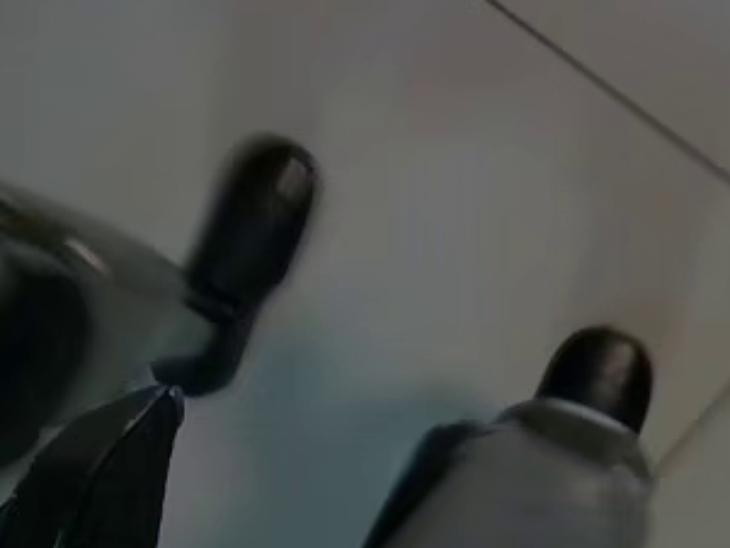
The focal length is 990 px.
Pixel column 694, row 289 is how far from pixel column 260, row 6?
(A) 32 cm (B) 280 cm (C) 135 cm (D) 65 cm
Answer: (A) 32 cm
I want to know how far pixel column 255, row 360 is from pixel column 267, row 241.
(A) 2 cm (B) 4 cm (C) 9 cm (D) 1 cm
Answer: (C) 9 cm
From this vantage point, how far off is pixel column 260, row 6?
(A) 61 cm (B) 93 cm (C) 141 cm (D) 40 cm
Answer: (A) 61 cm
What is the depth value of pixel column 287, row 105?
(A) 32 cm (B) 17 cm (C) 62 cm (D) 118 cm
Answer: (C) 62 cm
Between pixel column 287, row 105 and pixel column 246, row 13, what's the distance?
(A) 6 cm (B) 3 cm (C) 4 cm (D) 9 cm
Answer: (A) 6 cm
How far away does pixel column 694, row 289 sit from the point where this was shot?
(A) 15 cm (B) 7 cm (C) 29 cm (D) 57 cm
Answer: (D) 57 cm
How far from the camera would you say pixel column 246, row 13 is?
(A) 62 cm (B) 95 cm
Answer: (A) 62 cm
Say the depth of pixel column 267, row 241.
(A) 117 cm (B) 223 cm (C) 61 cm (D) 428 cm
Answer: (C) 61 cm
